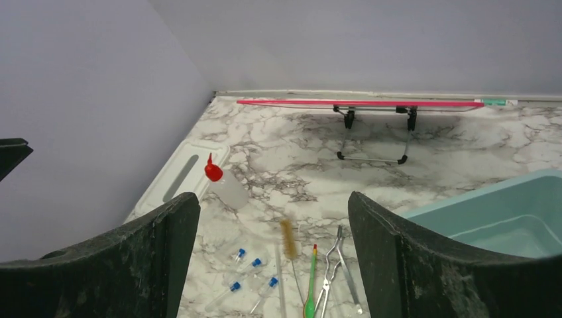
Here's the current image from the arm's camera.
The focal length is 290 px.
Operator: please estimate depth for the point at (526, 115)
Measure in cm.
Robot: About 59.3 cm from the camera.
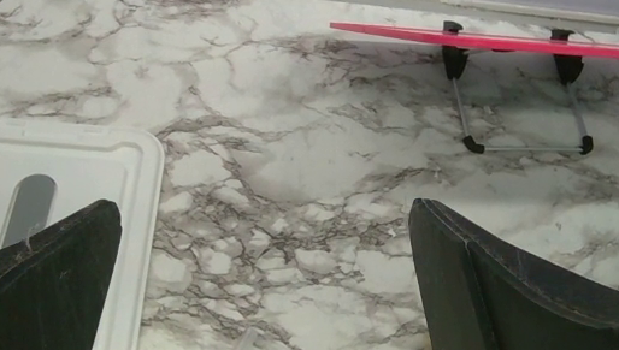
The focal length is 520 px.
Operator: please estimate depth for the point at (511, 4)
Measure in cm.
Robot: About 69.8 cm from the camera.
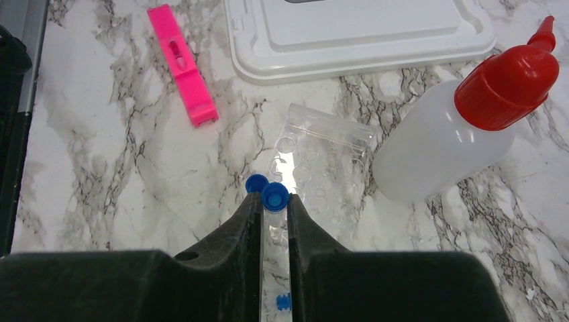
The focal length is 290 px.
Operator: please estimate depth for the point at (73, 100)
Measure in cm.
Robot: About 27.9 cm from the camera.
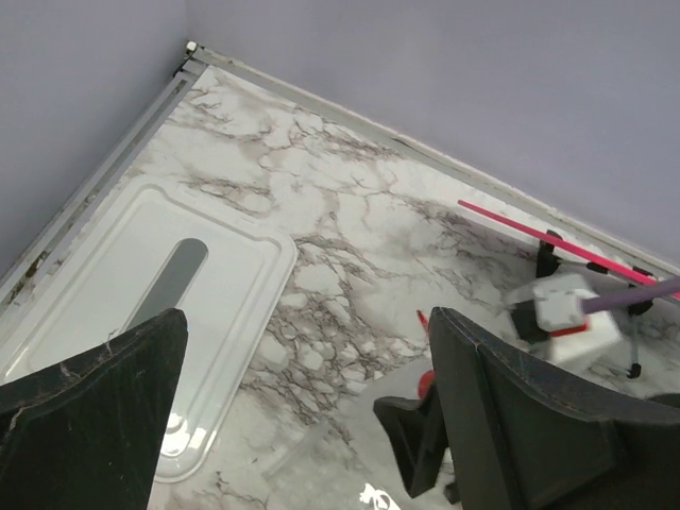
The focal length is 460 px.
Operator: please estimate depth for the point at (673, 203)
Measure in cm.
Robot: About 65.0 cm from the camera.
